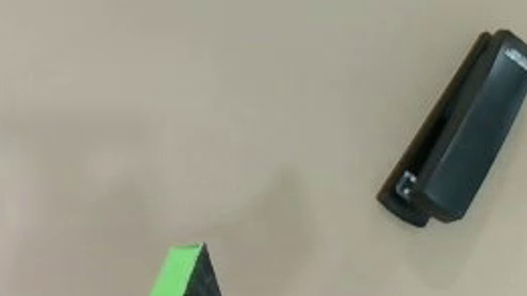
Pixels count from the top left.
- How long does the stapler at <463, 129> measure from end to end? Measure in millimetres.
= 120
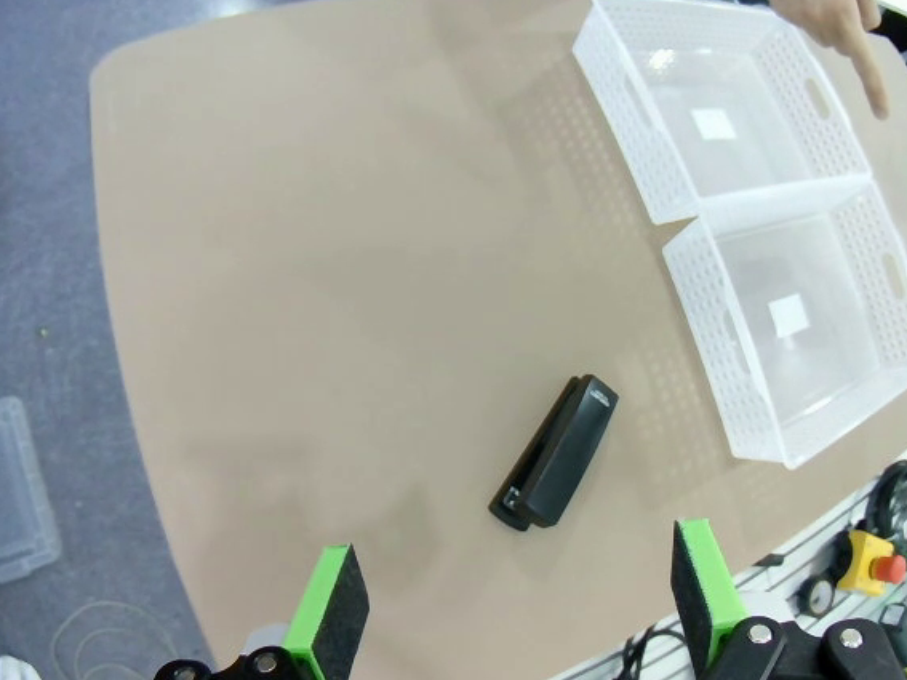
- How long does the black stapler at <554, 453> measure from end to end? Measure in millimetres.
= 120
